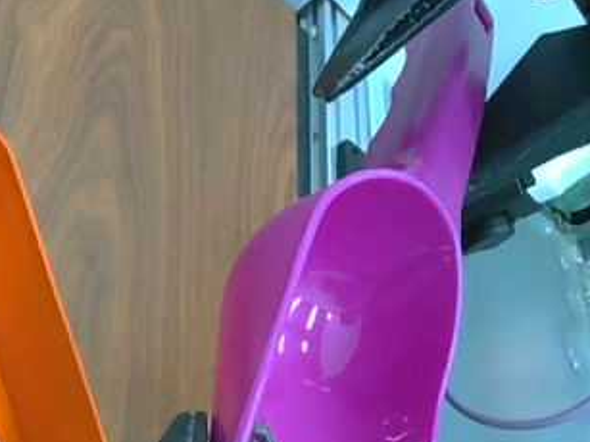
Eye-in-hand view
(1) Is the distance from the camera to the surface at (191, 245) greater than the distance to the surface at (275, 125)? Return a boolean.
Solution: false
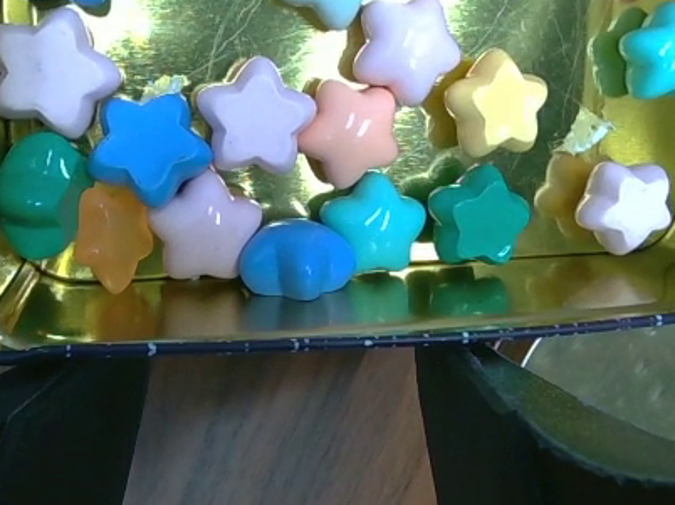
(2) Is the distance from the camera to the surface at (561, 111) greater than the distance to the surface at (418, 331)? Return a boolean.
Solution: true
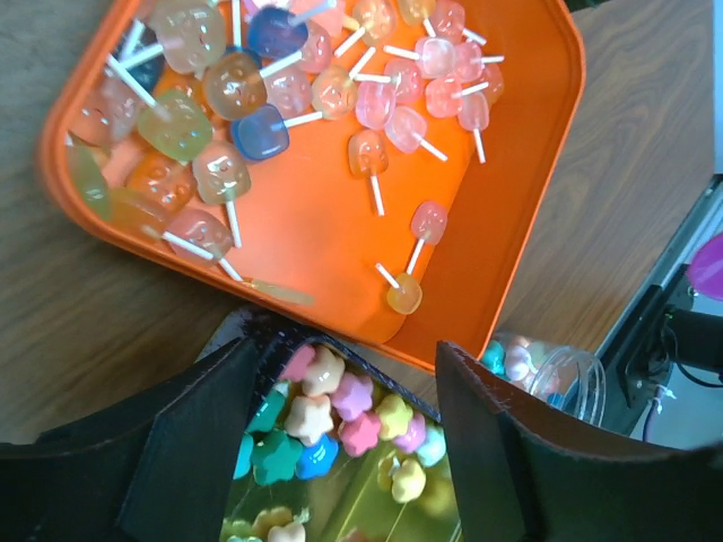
(3) Is the distance from the camera to the surface at (611, 204) greater than the distance to the surface at (252, 513)? Return a boolean.
Solution: true
